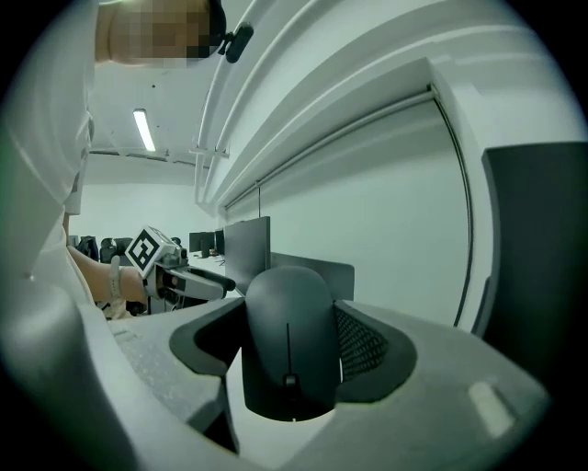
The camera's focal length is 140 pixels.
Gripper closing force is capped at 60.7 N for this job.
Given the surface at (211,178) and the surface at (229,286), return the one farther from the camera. the surface at (211,178)
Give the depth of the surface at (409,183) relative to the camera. 52.0 centimetres
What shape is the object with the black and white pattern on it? It is shaped like a cube.
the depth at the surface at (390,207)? 60.3 centimetres
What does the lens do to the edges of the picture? It curves them and darkens the corners.
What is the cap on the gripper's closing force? 60.7 N
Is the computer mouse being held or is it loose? It is held between the two dark pads of the gripper.
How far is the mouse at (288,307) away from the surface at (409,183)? 76.0 centimetres
